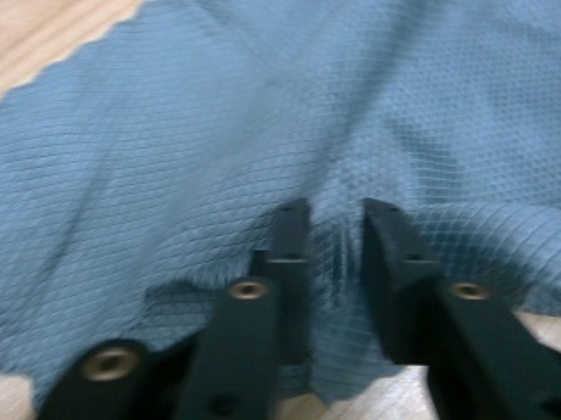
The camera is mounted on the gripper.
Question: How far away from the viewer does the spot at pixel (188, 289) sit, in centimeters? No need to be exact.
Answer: Estimated at 9 centimeters.

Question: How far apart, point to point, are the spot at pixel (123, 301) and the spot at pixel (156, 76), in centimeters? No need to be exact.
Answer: About 8 centimeters, straight-line.

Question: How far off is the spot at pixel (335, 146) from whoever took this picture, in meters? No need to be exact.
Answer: 0.12 meters.

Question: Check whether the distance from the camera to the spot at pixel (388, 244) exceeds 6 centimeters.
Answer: yes

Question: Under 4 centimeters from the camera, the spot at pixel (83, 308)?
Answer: no

